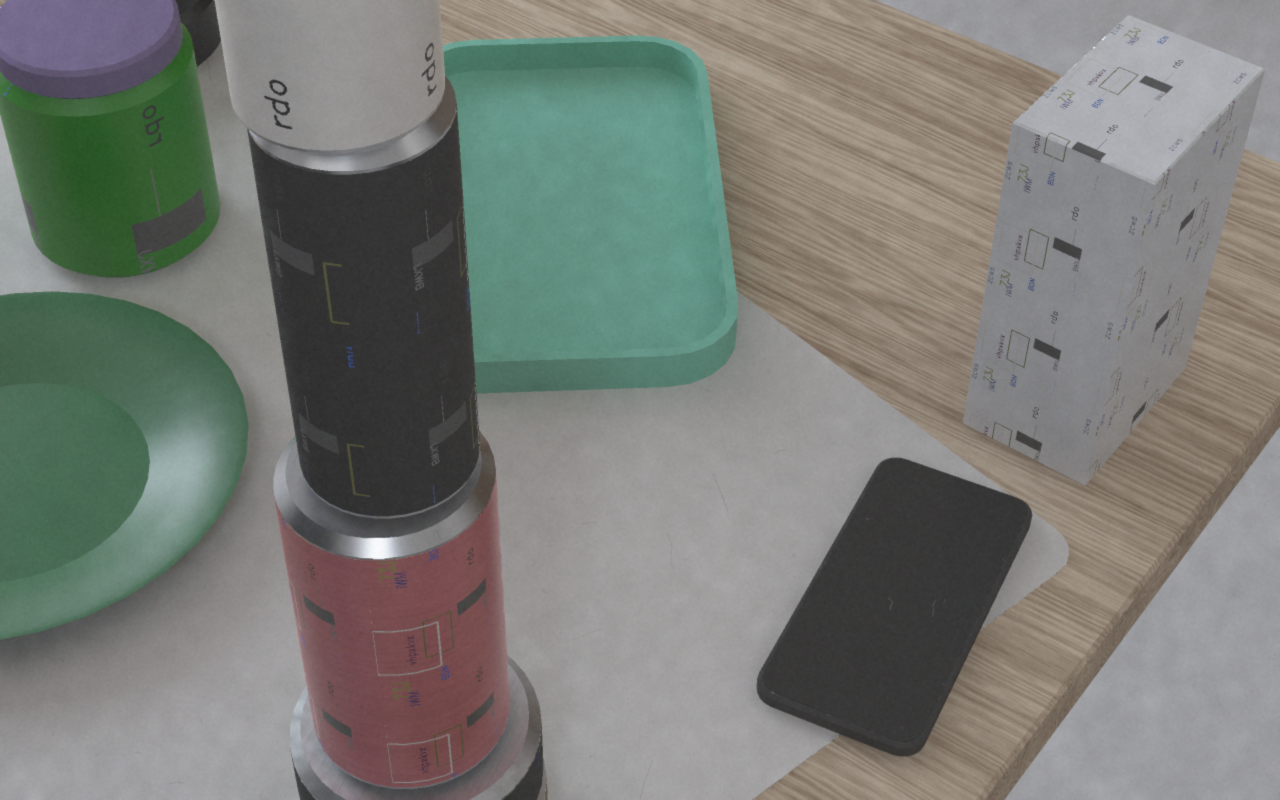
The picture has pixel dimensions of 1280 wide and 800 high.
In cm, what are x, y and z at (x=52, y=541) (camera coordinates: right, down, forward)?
(-23.9, 5.8, 84.0)

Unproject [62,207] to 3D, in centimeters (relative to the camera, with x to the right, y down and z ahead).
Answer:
(-25.9, -8.6, 92.8)

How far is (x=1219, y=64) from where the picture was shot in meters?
0.81

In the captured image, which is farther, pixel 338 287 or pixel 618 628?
pixel 618 628

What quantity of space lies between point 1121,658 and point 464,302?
1.32 metres

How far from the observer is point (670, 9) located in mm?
1123

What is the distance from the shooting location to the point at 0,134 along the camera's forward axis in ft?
3.41

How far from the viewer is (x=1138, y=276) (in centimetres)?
79.5

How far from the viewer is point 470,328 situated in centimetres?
57.3

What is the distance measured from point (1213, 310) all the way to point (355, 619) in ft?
1.64

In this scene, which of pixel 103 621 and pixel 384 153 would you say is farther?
pixel 103 621

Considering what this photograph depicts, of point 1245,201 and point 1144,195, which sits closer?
point 1144,195

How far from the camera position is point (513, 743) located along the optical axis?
690 mm

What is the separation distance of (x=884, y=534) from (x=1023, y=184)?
0.500 feet

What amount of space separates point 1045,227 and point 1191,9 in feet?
5.86

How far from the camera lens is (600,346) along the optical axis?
926mm

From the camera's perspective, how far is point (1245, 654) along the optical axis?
69.84 inches
